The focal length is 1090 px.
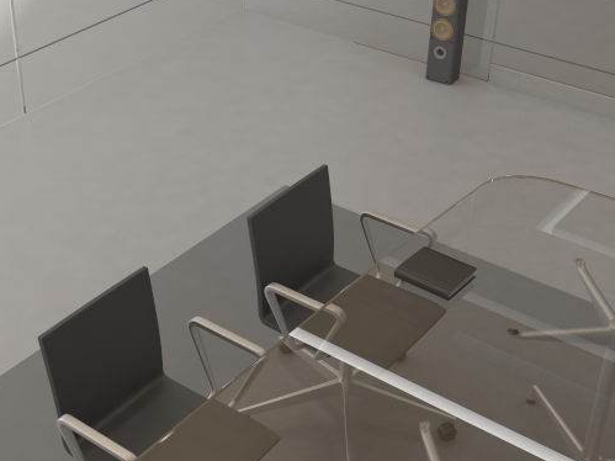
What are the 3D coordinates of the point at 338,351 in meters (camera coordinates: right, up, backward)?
(0.08, -0.33, -2.98)

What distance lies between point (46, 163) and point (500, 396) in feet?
9.99

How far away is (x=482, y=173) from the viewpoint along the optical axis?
5270 millimetres

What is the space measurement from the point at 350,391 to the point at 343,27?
4.02 meters

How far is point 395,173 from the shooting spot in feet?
17.2

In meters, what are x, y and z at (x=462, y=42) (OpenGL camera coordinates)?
(0.83, 1.02, -6.02)

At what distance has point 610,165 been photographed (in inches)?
211

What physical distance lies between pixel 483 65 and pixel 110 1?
207 centimetres

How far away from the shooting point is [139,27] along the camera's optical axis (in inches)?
243

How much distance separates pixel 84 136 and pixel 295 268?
221cm

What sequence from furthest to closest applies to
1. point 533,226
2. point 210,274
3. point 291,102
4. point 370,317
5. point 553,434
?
1. point 291,102
2. point 210,274
3. point 533,226
4. point 370,317
5. point 553,434

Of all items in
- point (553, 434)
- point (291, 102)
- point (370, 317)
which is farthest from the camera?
point (291, 102)

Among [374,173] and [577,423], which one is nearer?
[577,423]

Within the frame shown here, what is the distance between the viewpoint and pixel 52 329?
2.88 m

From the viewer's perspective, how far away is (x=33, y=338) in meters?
4.10

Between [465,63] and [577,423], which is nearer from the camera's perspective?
[577,423]

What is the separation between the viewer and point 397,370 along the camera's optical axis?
9.60 ft

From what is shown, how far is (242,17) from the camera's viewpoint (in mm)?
6820

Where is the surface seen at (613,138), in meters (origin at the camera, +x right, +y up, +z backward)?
(1.50, 0.46, -5.60)

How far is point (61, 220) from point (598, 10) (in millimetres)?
2834

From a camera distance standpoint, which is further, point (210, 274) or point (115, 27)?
point (115, 27)

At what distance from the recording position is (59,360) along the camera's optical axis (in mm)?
2915

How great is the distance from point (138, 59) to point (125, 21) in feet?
0.93
